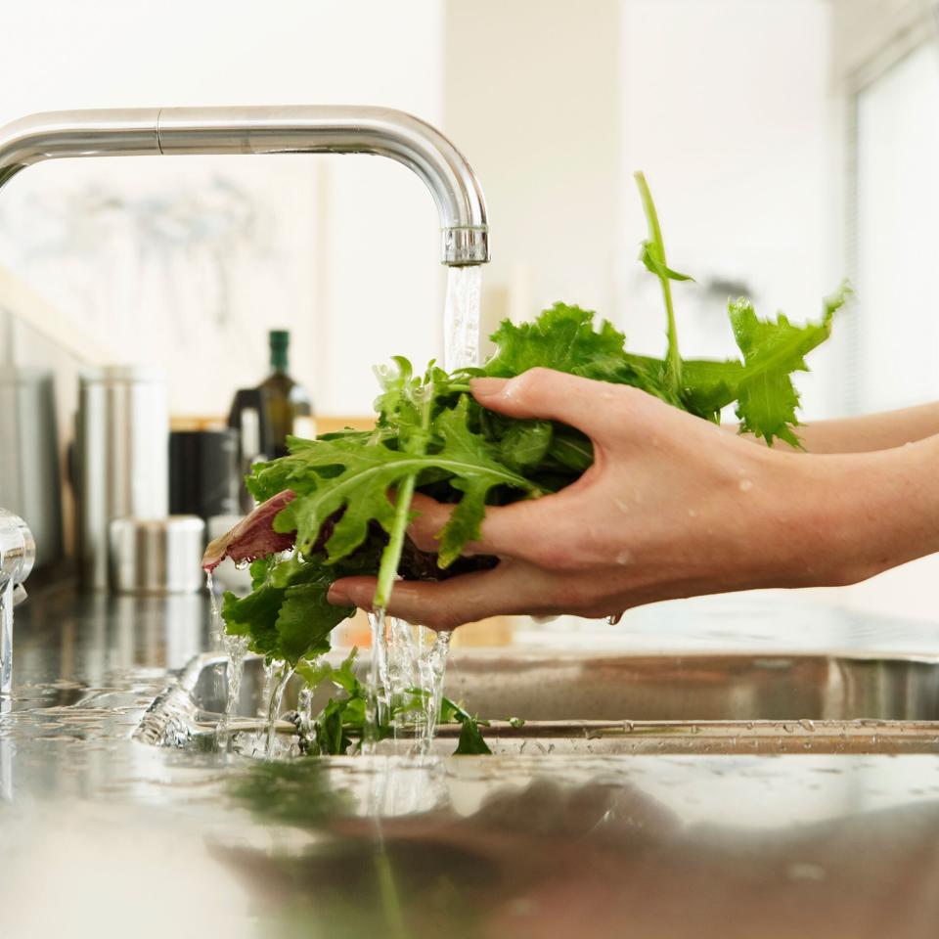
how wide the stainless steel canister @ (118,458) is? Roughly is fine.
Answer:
0.1 m
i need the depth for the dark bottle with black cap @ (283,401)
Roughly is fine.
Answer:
2.1 m
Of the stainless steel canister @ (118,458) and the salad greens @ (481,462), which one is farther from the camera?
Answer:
The stainless steel canister
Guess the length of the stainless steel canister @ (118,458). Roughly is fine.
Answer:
0.2 m
